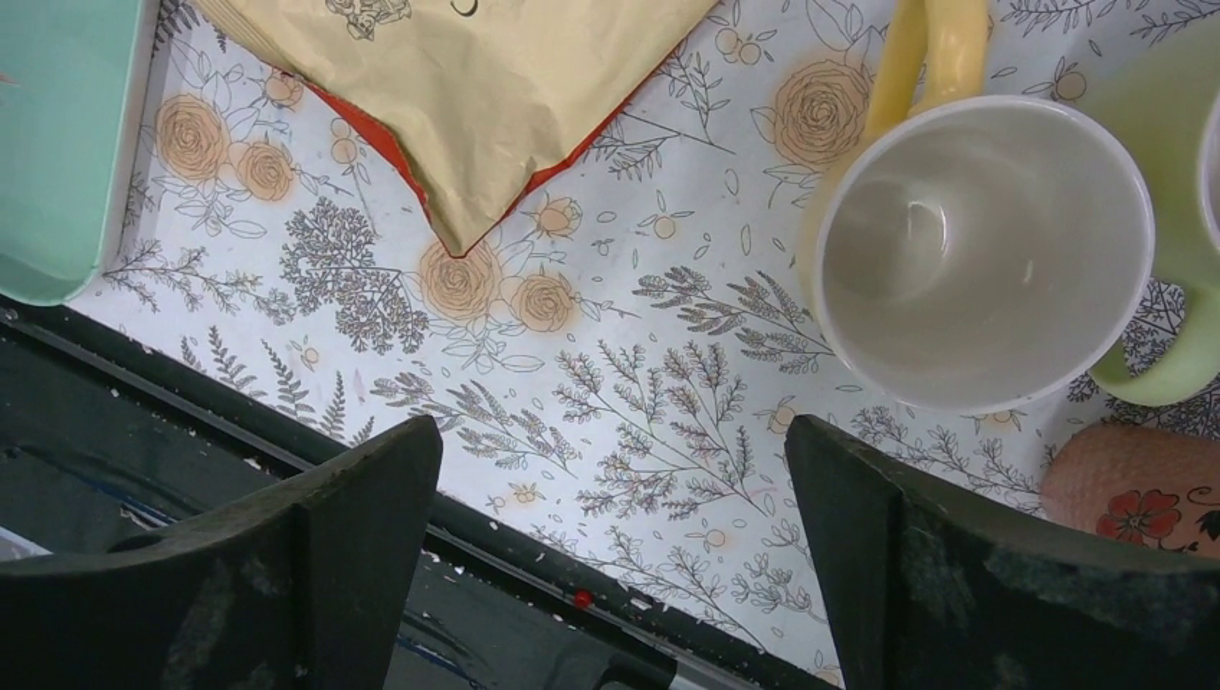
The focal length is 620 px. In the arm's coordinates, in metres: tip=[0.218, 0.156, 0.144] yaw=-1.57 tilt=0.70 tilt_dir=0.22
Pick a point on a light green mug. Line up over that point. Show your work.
Light green mug: at (1154, 104)
Going straight down, the gripper lands at: (670, 337)
Offset right in the picture ≈ 0.135 m
Offset up in the picture ≈ 0.079 m
Picture right, in the arm's axes = (cos(yaw), sin(yaw)) = (cos(-1.57), sin(-1.57)) = (0.001, -1.000)
Picture up, in the arm's axes = (-sin(yaw), cos(yaw)) = (1.000, 0.001)
Move = offset right · picture right + offset up · picture up = 0.135 · (0.001, -1.000) + 0.079 · (1.000, 0.001) = (0.079, -0.135) m
Target = tip + move = (0.218, 0.156) + (0.079, -0.135) = (0.297, 0.021) m
Distance to move = √(0.079² + (-0.135)²) = 0.156 m
Lined up before the move (within 0.02 m)? 0.156 ≥ 0.02, so no
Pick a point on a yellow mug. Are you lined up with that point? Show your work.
Yellow mug: at (976, 245)
Going straight down, the gripper lands at: (670, 337)
Offset right in the picture ≈ 0.116 m
Offset up in the picture ≈ 0.041 m
Picture right, in the arm's axes = (cos(yaw), sin(yaw)) = (cos(-1.57), sin(-1.57)) = (0.001, -1.000)
Picture up, in the arm's axes = (-sin(yaw), cos(yaw)) = (1.000, 0.001)
Move = offset right · picture right + offset up · picture up = 0.116 · (0.001, -1.000) + 0.041 · (1.000, 0.001) = (0.041, -0.116) m
Target = tip + move = (0.218, 0.156) + (0.041, -0.116) = (0.259, 0.040) m
Distance to move = √(0.041² + (-0.116)²) = 0.123 m
Lined up (within 0.02 m)? 0.123 ≥ 0.02, so no
